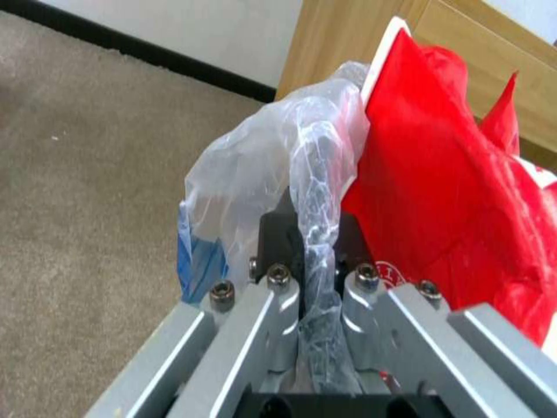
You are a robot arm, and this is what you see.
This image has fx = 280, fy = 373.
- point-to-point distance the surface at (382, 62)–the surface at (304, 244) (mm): 85
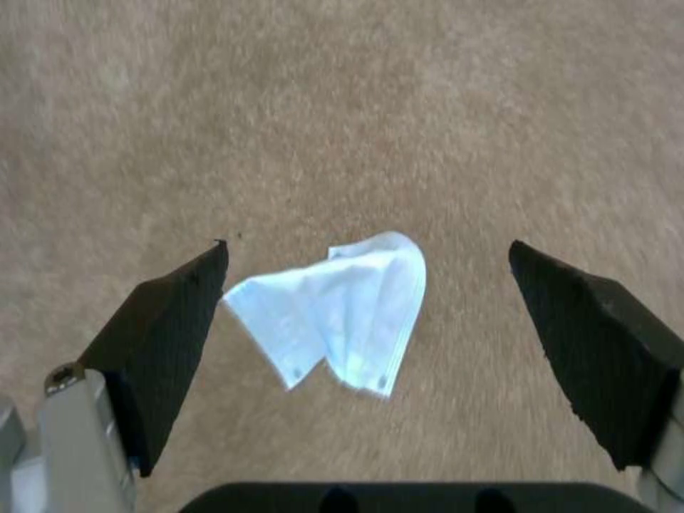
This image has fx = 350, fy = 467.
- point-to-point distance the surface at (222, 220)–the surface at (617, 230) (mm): 360
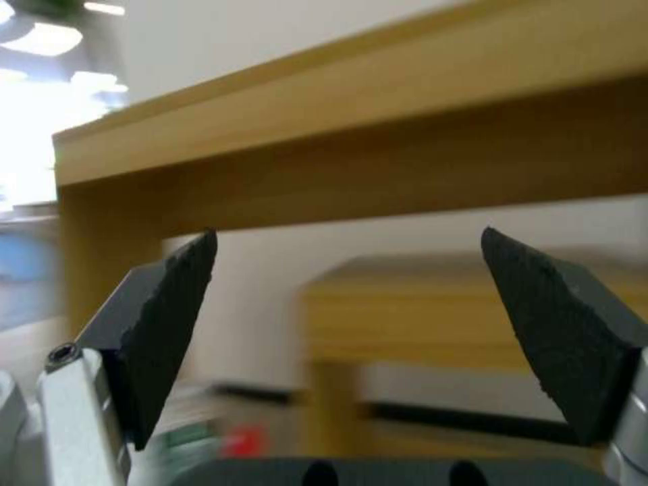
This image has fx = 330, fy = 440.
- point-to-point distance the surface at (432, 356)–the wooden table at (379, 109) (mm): 313
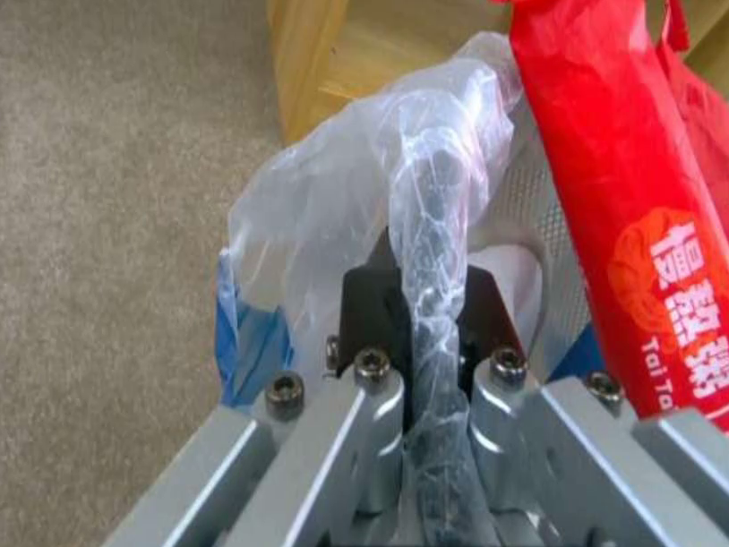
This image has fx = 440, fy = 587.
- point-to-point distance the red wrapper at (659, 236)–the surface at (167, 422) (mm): 413
